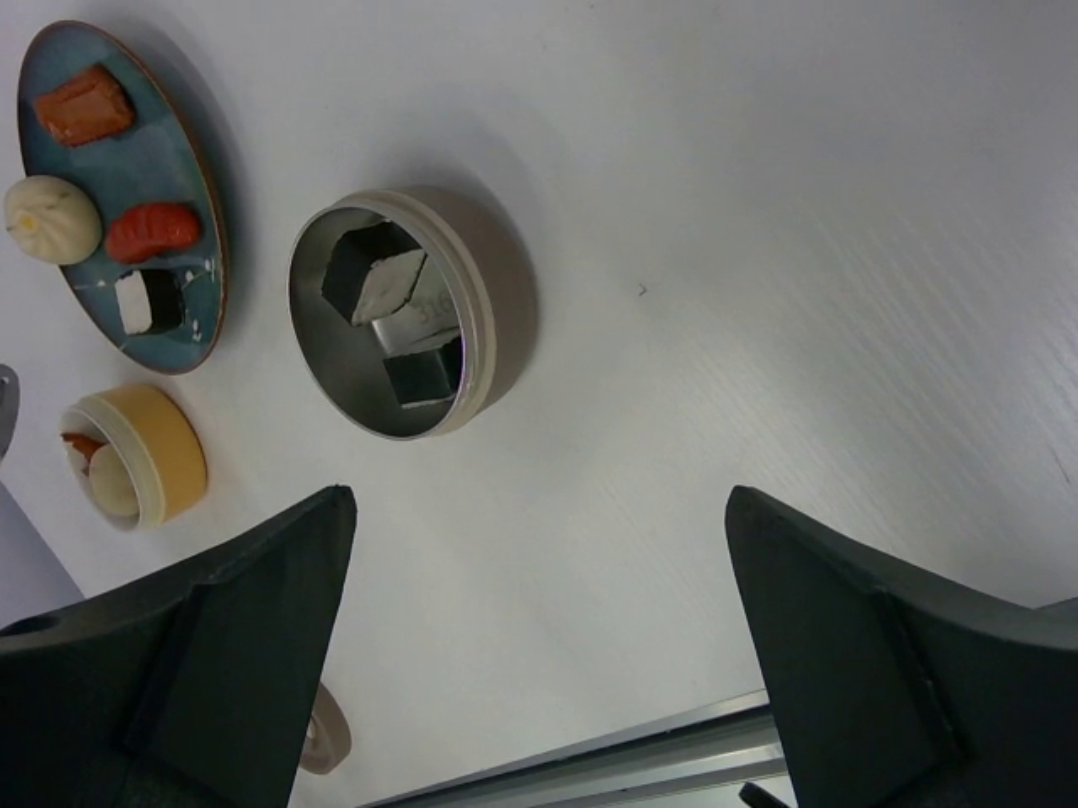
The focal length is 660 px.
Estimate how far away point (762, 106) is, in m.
0.23
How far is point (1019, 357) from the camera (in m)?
0.22
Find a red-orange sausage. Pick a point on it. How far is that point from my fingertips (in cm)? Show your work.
Where the fingertips would meet: pixel (538, 497), depth: about 14.9 cm
Red-orange sausage: pixel (152, 228), depth: about 39.3 cm
Ahead = object depth - fingertip depth = 39.3 - 14.9 = 24.4 cm
Right of the fingertips: about -23.5 cm
Down from the fingertips: about -13.0 cm
Straight-line distance = sqrt(ahead^2 + right^2 + down^2) = sqrt(24.4^2 + (-23.5)^2 + (-13.0)^2) = 36.3 cm
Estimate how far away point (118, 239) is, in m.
0.41
